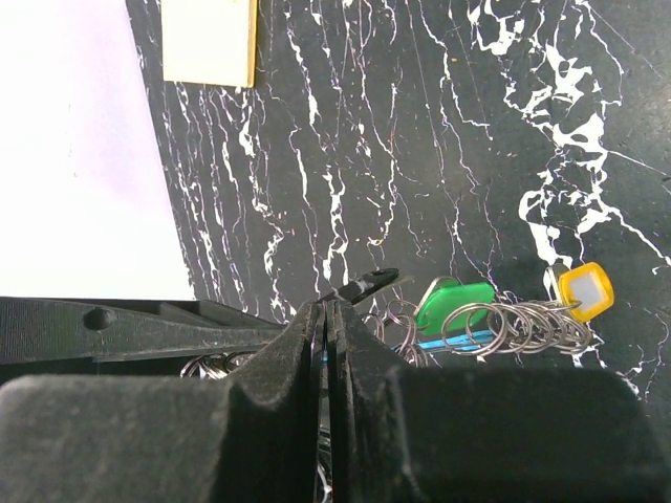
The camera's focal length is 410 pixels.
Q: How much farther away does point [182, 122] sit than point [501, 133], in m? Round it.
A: 0.33m
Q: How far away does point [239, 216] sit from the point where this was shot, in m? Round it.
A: 0.54m
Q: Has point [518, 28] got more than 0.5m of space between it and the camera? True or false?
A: false
